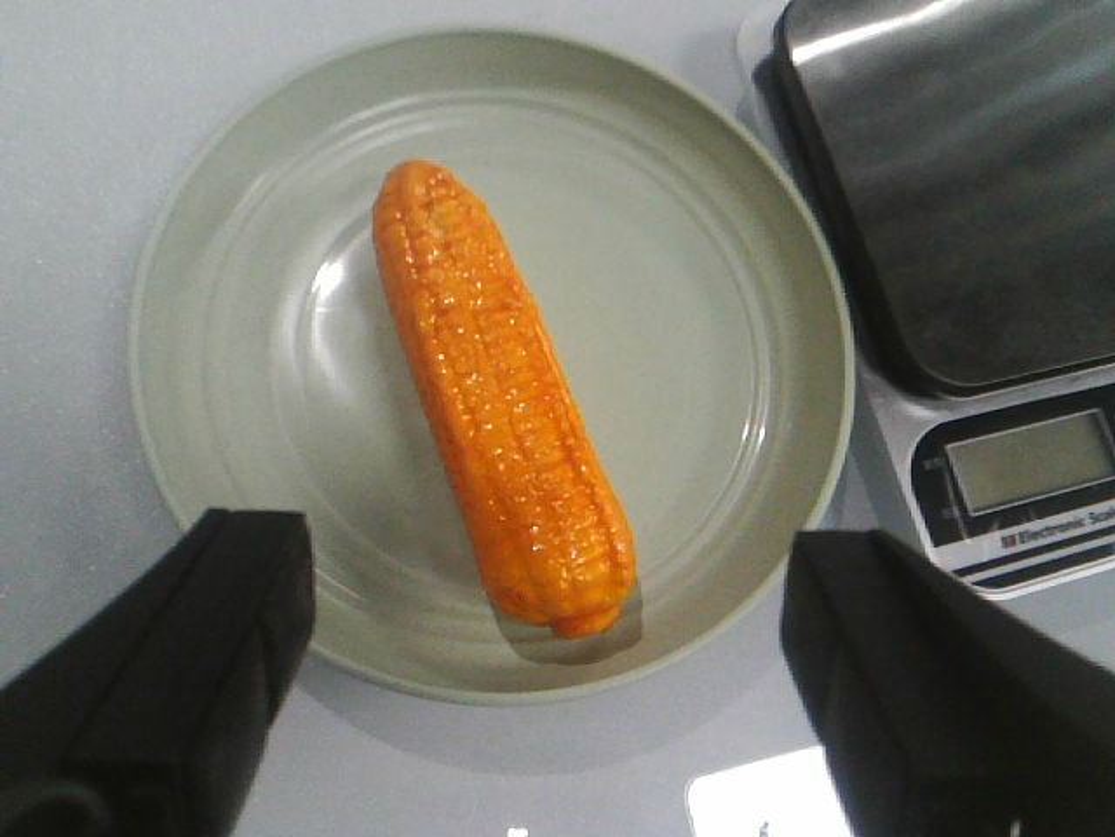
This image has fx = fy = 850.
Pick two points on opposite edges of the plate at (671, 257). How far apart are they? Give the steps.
Actual span ≈ 19.6 cm
Edge pixels: (239, 117), (753, 599)
Apparent span = √((753 - 239)² + (599 - 117)²) = 705 px
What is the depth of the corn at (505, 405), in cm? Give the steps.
Actual span ≈ 13.4 cm
Edge pixels: (422, 161), (583, 635)
Apparent span = √((583 - 422)² + (635 - 161)²) = 501 px
Depth = focal length · actual span / apparent span = 850 · 13.4 / 501 = 22.7 cm
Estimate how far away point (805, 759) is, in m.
0.243
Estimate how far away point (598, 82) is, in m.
0.277
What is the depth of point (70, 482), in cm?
23.5
